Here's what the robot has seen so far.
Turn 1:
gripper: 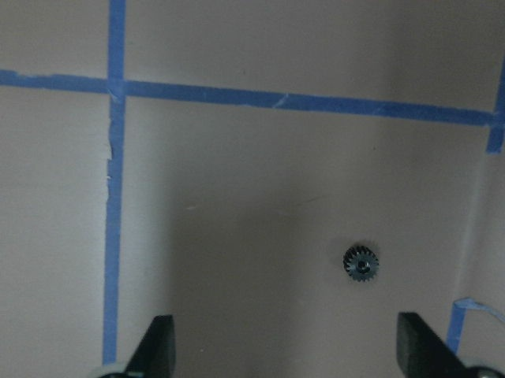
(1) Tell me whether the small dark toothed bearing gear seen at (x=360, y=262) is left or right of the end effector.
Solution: Right
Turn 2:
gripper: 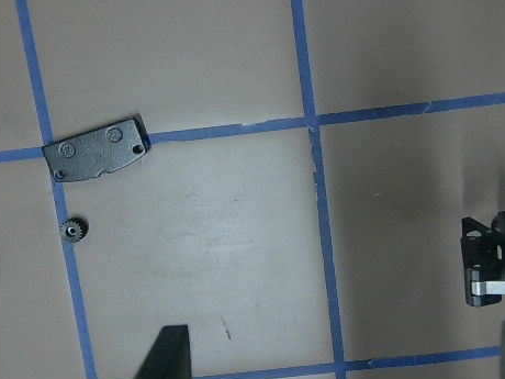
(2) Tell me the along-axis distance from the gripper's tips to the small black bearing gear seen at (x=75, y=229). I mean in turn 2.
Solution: 11.9 inches
